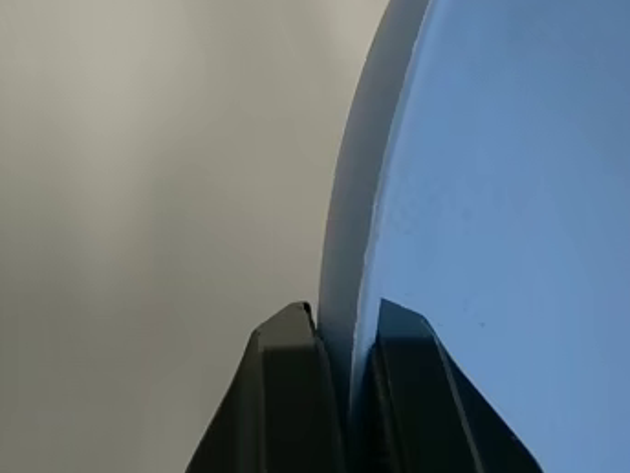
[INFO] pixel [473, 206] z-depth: 0.125 m
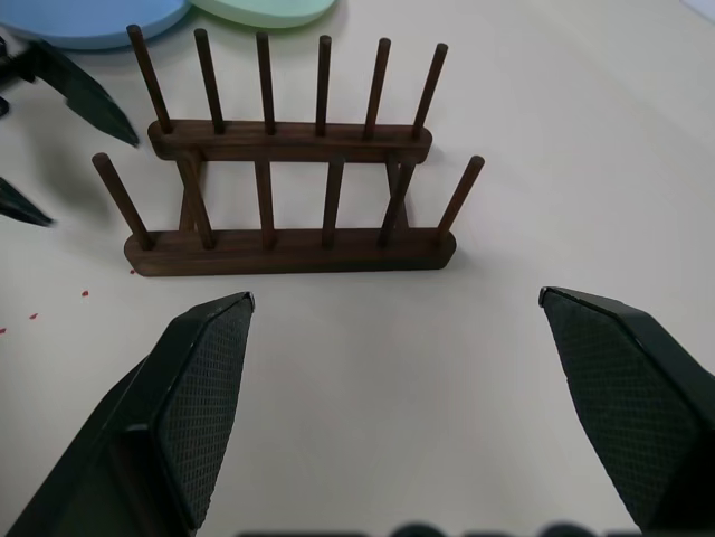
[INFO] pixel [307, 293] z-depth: 0.278 m
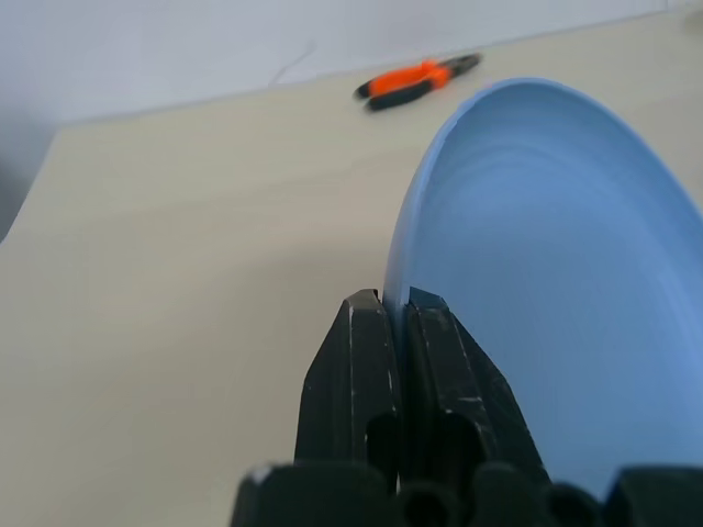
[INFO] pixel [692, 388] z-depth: 0.176 m
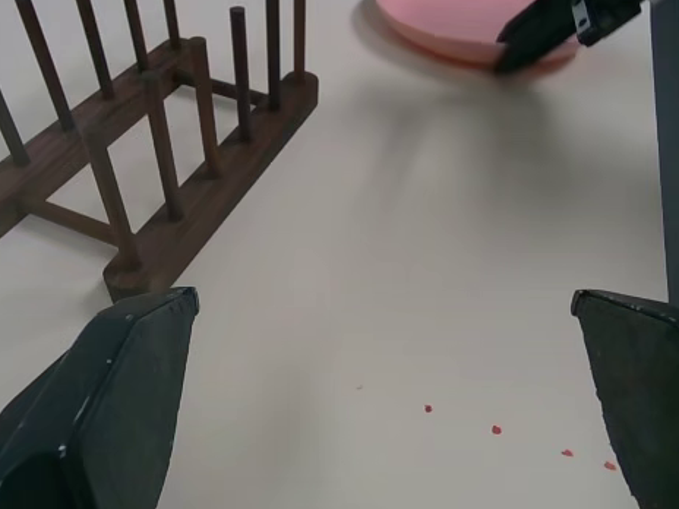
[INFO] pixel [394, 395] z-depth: 0.240 m
